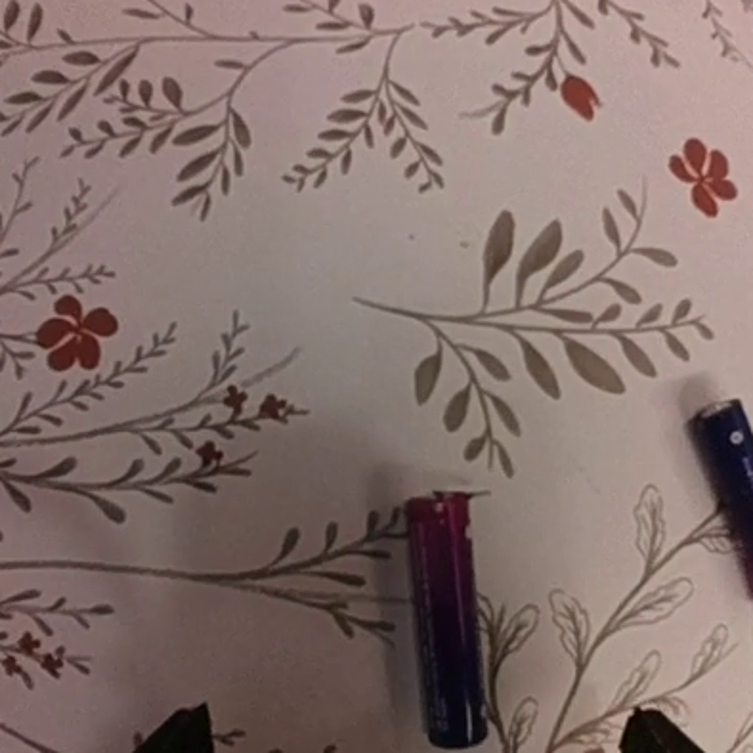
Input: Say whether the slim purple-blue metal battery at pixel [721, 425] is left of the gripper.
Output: No
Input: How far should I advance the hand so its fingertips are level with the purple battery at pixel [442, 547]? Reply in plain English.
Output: Only counting the approach direction, the purple battery at pixel [442, 547] is forward of the fingertip plane by 2.0 centimetres.
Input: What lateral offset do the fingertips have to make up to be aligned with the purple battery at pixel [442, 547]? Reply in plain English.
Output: Compared with the fingertips, the purple battery at pixel [442, 547] sits off to the side by 0.4 centimetres to the right.
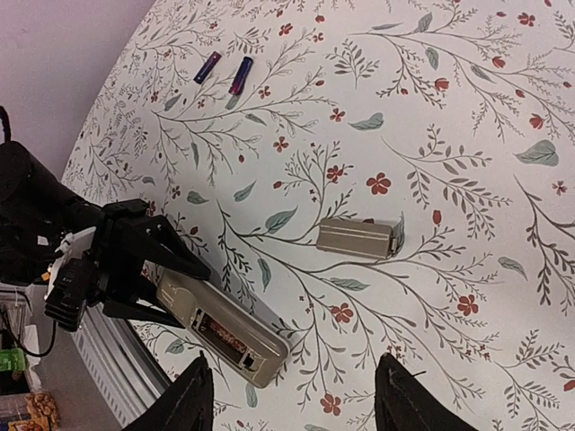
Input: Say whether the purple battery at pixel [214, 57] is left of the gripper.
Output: Yes
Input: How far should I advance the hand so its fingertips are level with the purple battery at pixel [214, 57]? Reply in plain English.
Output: Only counting the approach direction, the purple battery at pixel [214, 57] is forward of the fingertip plane by 30.3 centimetres.
